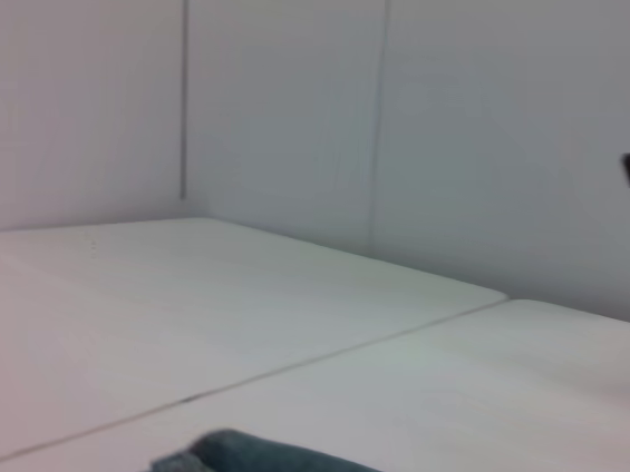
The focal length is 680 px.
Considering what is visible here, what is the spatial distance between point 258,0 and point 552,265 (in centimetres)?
60.3

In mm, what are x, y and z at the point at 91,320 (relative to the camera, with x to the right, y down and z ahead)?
(-196, 74, 598)

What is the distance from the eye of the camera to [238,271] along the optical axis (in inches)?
32.28

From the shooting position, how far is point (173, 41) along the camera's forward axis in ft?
3.73

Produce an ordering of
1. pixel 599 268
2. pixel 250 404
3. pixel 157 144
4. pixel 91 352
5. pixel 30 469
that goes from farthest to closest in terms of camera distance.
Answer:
1. pixel 157 144
2. pixel 599 268
3. pixel 91 352
4. pixel 250 404
5. pixel 30 469

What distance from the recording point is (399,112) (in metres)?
0.94

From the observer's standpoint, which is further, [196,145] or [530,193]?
[196,145]

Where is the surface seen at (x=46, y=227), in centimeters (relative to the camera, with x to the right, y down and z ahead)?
(-39.4, -1.2, 99.7)

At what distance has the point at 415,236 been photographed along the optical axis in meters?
0.94

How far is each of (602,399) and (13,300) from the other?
51.4 cm

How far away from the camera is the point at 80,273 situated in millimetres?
754

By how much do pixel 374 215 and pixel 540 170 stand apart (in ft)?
0.81

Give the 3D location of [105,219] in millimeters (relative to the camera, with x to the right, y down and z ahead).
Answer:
(-332, -26, 1076)

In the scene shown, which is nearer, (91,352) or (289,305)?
(91,352)

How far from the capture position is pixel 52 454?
1.213 ft

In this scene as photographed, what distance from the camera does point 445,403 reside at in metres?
0.47

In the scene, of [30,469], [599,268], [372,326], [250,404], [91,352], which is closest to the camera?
[30,469]

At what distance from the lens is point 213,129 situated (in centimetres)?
115.7

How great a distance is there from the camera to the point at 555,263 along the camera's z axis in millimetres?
822

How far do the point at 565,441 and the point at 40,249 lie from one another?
2.186 ft

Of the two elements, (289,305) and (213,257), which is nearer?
(289,305)

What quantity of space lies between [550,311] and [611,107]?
0.783 feet

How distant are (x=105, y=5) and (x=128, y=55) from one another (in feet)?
0.26
